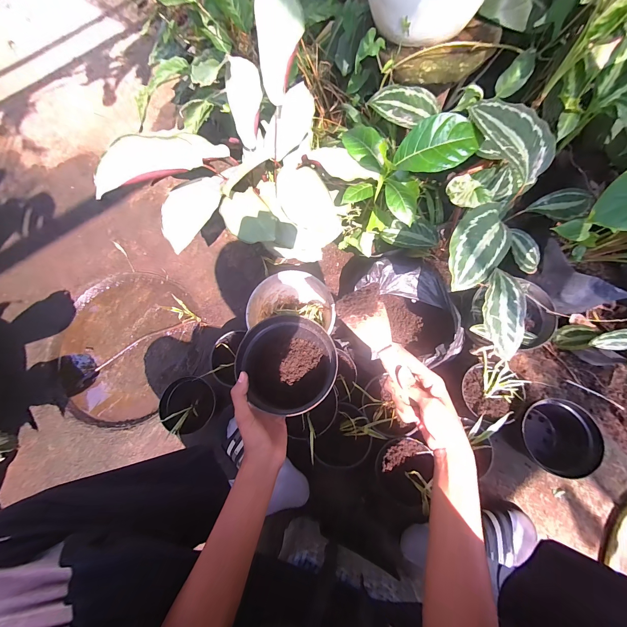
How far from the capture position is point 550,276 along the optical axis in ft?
2.04

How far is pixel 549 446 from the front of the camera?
0.62m

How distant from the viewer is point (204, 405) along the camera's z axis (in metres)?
0.65

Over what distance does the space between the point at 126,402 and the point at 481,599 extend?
0.85 metres

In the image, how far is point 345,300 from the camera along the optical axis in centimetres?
41.9

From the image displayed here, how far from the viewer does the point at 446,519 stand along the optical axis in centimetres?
36.2

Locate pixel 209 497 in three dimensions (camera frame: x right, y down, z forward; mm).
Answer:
(-162, 286, 436)

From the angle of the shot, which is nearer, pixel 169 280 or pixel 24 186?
pixel 169 280

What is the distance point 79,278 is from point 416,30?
1120mm

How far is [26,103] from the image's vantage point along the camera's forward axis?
114.1cm

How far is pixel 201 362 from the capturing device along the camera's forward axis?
2.567 ft

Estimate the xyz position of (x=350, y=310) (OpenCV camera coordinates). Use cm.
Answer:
(5.5, -0.5, 41.6)

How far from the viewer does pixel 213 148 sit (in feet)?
1.83

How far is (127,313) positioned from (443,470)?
92.5cm

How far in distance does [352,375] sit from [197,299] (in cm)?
52.9

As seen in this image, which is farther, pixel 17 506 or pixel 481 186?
pixel 481 186

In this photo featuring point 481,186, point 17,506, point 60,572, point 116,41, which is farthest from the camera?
point 116,41

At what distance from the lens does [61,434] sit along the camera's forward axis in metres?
0.73

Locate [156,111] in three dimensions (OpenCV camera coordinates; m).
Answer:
(-0.606, -0.781, 1.085)

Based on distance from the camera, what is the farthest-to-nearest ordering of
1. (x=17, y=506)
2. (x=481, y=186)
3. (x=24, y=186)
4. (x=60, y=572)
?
1. (x=24, y=186)
2. (x=481, y=186)
3. (x=17, y=506)
4. (x=60, y=572)

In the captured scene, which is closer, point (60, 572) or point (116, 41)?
point (60, 572)

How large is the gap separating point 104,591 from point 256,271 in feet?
2.31

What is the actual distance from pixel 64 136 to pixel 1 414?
3.282 ft
